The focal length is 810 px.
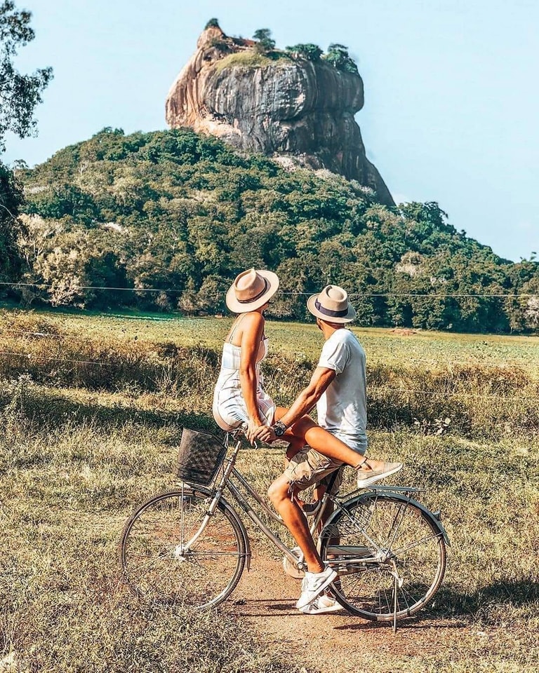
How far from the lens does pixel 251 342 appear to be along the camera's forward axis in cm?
431

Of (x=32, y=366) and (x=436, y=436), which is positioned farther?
(x=32, y=366)

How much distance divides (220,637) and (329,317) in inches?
70.3

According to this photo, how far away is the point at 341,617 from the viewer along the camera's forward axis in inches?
183

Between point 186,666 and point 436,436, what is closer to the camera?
point 186,666

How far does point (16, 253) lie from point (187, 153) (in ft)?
220

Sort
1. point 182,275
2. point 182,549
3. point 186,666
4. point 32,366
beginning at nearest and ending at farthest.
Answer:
point 186,666 → point 182,549 → point 32,366 → point 182,275

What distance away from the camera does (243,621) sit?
453 centimetres

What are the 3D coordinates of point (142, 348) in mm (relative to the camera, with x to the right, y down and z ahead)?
(-2717, 263, 17375)

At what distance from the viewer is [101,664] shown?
379cm

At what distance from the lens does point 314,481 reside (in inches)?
174

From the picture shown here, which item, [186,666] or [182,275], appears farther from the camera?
[182,275]

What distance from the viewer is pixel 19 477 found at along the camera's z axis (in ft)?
23.9

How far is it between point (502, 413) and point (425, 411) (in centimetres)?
118

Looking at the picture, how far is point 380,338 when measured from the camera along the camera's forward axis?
25.2 m

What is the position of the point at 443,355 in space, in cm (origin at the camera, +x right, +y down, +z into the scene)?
(460, 49, 2136)

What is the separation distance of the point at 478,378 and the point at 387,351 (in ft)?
25.6

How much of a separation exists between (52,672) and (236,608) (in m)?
1.28

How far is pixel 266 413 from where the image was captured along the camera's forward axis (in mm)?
4414

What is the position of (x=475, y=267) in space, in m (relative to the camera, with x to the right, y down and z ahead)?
(9.41, -3.16, 37.00)

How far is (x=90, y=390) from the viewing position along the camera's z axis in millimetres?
14492

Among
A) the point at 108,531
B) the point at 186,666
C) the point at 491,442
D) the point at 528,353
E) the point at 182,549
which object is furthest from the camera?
the point at 528,353

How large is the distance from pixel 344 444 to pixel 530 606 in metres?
1.59
